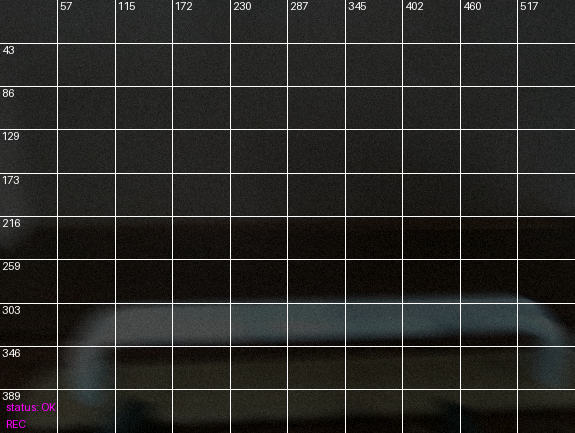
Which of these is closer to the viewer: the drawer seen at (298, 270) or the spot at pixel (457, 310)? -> The spot at pixel (457, 310).
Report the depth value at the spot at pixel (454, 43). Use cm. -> 26.6 centimeters.
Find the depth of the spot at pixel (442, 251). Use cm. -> 26.7 centimeters.
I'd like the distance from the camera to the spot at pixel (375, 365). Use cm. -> 17.4 centimeters.
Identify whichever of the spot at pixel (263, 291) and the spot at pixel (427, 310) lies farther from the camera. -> The spot at pixel (263, 291).
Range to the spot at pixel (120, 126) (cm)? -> 28.9 centimeters.
